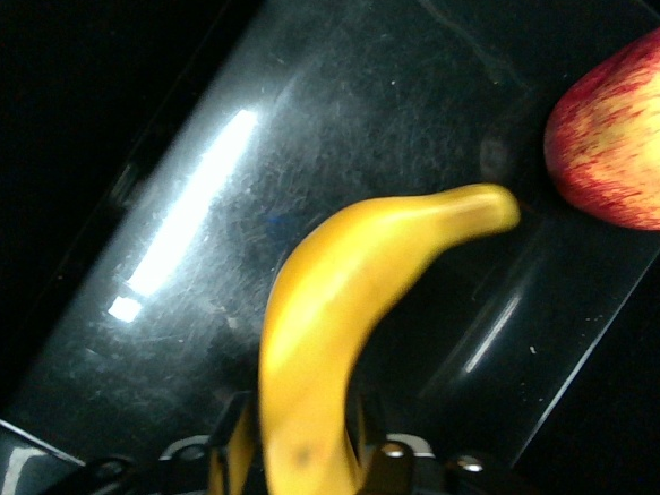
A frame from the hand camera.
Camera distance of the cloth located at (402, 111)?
not in the image

Would the spot at pixel (31, 304) be more than 300 mm from the camera in this shot?
no

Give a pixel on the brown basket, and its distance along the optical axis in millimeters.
no brown basket in this image

please estimate depth for the banana located at (331, 349)
136 mm

